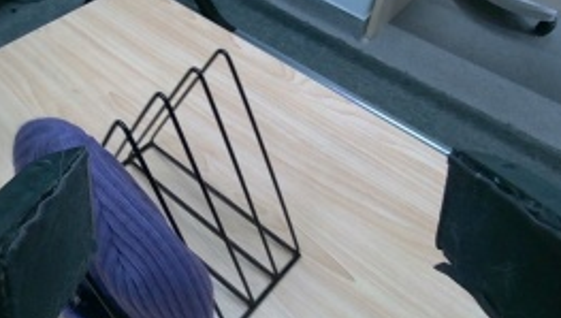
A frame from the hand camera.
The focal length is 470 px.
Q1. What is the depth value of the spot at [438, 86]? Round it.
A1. Roughly 150 cm from the viewpoint.

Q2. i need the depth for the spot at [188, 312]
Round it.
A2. Maybe 26 cm.

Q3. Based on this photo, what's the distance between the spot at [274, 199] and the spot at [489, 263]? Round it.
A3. Approximately 37 cm.

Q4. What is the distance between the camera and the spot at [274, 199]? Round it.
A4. 45 cm from the camera.

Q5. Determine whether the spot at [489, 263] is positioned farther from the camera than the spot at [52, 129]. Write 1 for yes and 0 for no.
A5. 0

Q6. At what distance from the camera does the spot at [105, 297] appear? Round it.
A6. 28 cm.

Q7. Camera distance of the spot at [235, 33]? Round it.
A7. About 156 cm from the camera.

